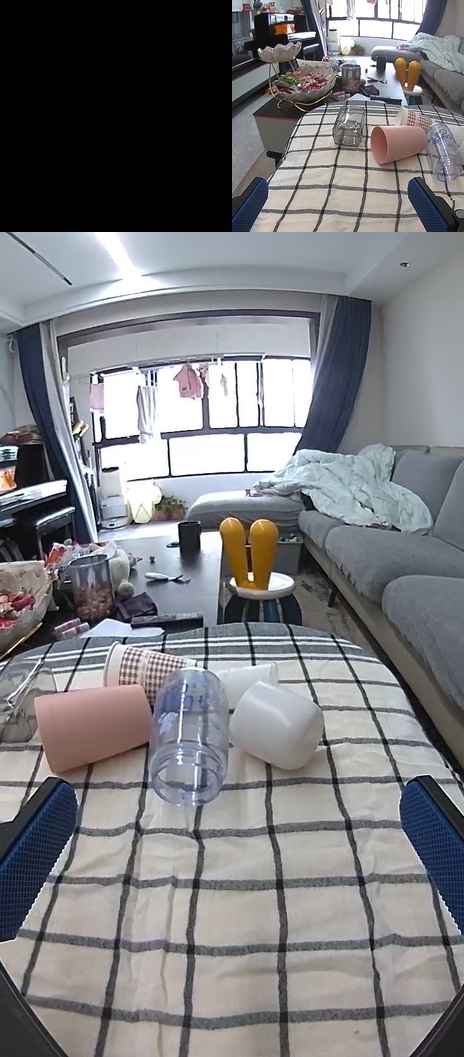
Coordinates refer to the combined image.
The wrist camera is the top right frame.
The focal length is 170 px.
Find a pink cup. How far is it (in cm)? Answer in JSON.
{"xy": [398, 143], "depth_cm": 29.6}
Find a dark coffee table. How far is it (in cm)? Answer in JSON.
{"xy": [384, 84], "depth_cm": 100.2}
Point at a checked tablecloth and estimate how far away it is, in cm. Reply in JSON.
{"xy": [340, 219], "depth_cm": 23.3}
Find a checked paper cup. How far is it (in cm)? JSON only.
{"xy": [414, 117], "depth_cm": 36.5}
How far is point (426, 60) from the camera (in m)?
1.933
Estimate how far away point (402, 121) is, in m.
0.364
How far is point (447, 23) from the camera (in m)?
2.301
